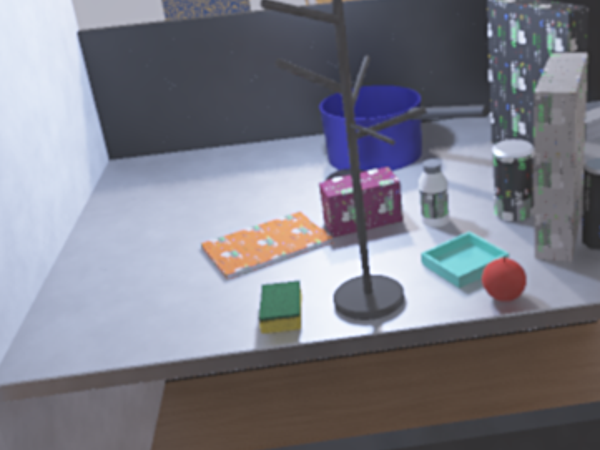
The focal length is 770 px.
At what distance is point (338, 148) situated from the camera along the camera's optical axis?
148.1 cm

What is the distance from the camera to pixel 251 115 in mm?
1670

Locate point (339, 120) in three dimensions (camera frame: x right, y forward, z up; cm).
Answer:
(7.5, 144.2, 19.8)

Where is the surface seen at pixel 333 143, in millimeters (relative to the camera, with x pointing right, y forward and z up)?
(64, 1487, 158)

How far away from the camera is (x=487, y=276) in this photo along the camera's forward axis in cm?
102.6

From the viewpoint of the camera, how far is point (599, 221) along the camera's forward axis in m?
1.094

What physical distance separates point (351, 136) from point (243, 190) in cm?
54.3

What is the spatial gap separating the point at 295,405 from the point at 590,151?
0.899 m

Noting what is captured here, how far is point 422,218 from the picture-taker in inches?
49.71

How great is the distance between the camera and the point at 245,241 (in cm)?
127.7

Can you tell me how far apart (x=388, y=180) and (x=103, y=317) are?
486 mm

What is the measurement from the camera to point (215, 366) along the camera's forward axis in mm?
1039

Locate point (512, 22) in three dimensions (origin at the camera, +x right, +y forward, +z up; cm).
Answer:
(38.8, 136.2, 37.1)

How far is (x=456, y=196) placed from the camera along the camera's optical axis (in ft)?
4.403

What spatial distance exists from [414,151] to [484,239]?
374 millimetres

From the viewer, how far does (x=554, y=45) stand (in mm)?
1294
